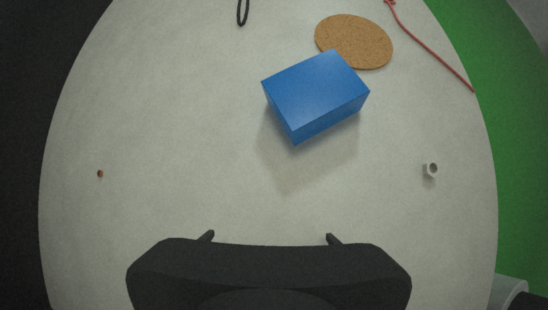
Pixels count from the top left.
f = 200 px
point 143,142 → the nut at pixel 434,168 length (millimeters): 314
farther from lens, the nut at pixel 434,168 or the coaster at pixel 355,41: coaster
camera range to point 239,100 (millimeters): 199
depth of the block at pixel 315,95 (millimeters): 149
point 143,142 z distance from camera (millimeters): 206
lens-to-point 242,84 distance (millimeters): 203
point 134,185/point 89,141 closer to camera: point 134,185
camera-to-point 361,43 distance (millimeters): 194
